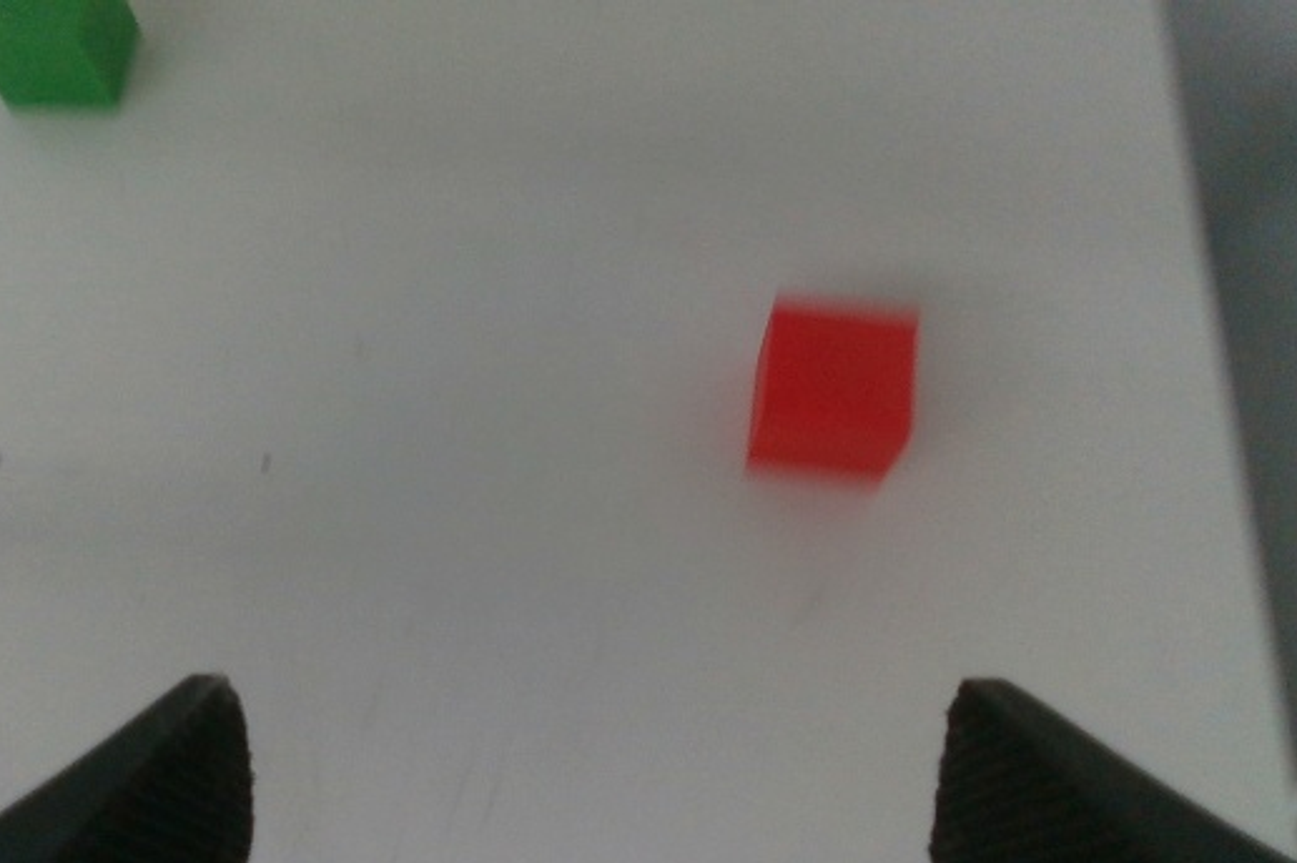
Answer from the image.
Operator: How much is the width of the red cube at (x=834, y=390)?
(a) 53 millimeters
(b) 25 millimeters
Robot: a
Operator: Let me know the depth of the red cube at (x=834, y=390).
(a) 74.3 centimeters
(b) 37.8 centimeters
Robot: b
